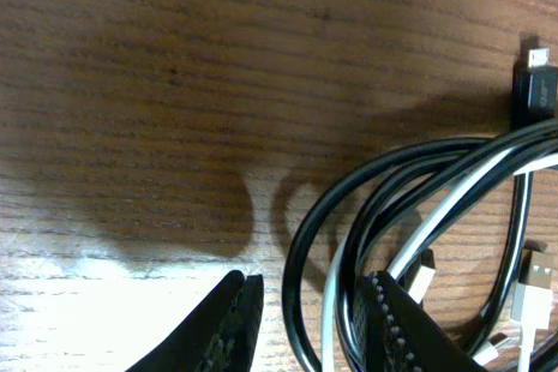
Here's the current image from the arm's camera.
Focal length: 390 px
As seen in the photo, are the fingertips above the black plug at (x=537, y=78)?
No.
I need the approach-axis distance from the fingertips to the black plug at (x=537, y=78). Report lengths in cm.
Still 4.0 centimetres.
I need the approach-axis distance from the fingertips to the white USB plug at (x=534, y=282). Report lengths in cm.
Still 3.3 centimetres.
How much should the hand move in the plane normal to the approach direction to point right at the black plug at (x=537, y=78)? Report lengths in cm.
Move the gripper 6.7 centimetres right and 4.3 centimetres up.
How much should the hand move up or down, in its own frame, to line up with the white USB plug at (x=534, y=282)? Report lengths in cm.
Move the gripper 2.9 centimetres down.
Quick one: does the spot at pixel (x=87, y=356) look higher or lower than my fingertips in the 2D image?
In the 2D image, the spot at pixel (x=87, y=356) appears lower than the fingertips.
